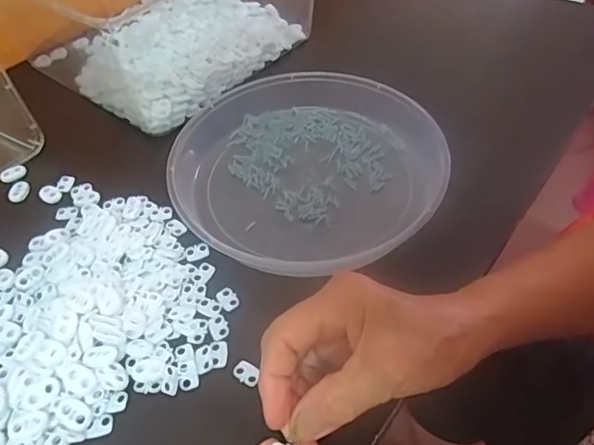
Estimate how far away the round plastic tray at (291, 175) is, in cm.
45.2
